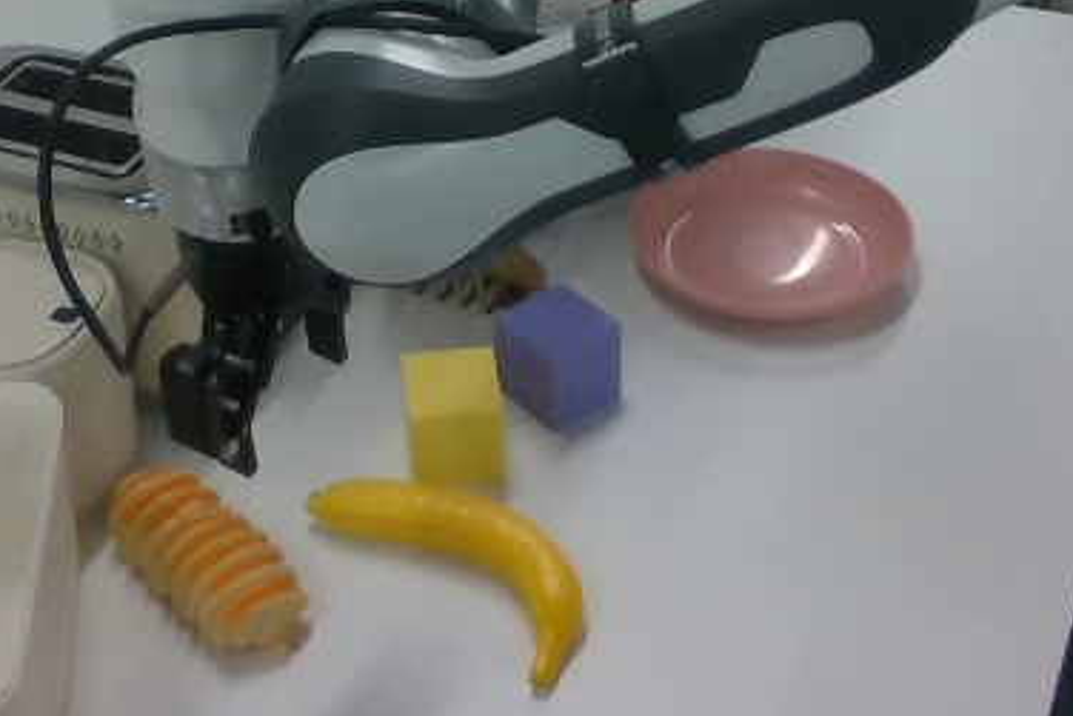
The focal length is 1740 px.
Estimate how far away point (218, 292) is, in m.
0.807
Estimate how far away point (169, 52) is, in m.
0.698
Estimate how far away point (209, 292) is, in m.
0.810
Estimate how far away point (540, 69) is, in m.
0.595
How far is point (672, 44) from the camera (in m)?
0.576
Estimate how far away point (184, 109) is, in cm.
72.3
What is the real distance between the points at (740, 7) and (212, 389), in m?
0.349
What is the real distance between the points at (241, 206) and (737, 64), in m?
0.252
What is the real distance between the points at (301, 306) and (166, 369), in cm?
8.6
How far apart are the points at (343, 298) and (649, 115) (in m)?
0.342
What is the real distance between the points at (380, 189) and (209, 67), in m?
0.119
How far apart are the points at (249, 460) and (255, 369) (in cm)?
6.1
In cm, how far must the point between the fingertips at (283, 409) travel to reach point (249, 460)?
4.8
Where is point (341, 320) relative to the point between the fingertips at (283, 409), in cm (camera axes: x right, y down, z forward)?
3.0, -4.7, -0.3
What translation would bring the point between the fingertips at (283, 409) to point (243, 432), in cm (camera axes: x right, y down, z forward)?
-1.9, 0.1, -6.2
